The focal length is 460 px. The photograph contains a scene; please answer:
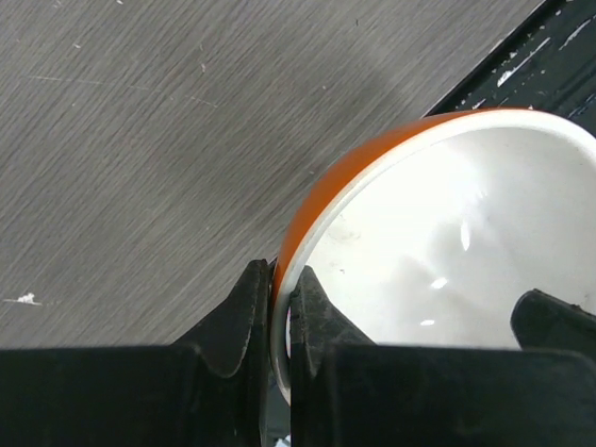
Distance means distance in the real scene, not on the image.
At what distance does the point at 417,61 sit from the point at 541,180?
15.7 cm

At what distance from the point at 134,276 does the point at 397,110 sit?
0.201 m

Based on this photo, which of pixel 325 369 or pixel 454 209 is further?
pixel 454 209

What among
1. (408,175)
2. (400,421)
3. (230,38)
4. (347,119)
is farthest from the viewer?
(347,119)

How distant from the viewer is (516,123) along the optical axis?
11.5 centimetres

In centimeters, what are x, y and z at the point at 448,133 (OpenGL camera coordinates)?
(3.5, 2.1, -10.8)

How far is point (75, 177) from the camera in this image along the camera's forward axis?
0.276m

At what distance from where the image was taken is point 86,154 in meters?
0.273

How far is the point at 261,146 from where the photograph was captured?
284mm

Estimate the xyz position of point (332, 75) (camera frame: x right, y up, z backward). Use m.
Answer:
(0.021, 0.089, -0.276)

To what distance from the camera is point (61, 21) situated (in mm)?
248

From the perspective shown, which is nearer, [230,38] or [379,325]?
[379,325]

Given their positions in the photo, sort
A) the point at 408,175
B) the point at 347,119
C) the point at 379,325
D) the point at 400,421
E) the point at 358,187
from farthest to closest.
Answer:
the point at 347,119 > the point at 379,325 > the point at 408,175 > the point at 358,187 > the point at 400,421

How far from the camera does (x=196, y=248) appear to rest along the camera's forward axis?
301 millimetres

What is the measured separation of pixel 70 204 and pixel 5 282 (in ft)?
0.234

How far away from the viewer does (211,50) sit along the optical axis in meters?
0.263

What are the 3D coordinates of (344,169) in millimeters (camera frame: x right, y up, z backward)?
(12, 14, -118)

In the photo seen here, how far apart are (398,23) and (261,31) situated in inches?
3.20

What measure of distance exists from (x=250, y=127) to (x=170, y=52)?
0.204 feet

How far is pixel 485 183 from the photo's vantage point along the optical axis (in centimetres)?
15.7

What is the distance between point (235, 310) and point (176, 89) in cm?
20.3

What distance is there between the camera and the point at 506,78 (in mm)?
289
